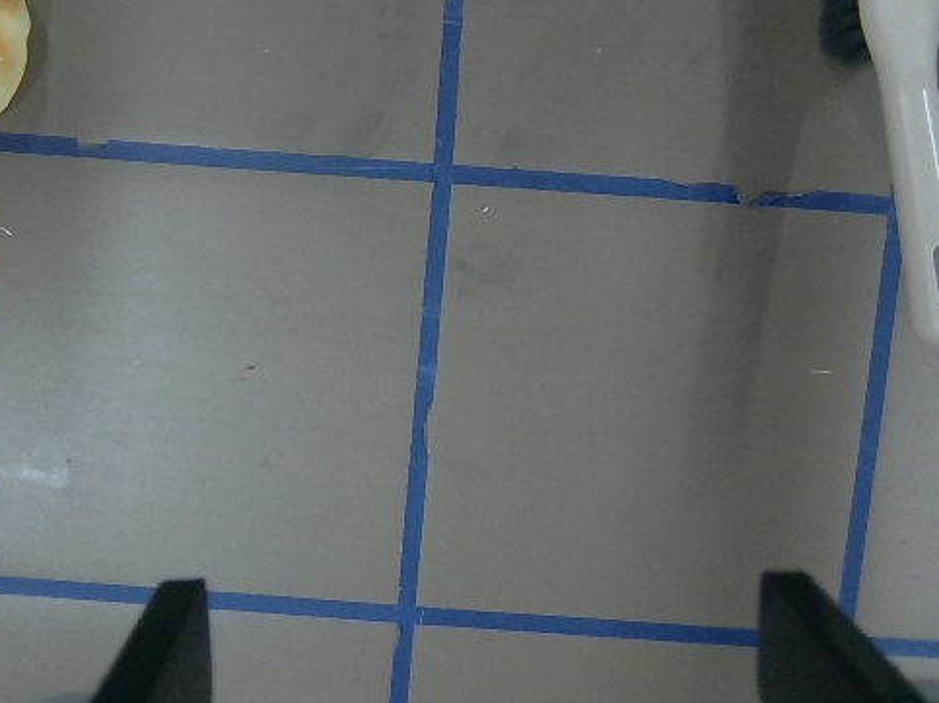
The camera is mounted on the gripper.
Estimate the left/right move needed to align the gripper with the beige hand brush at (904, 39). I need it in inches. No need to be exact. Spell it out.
right eight inches
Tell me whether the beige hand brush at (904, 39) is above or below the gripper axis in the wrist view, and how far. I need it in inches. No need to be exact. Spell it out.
up five inches
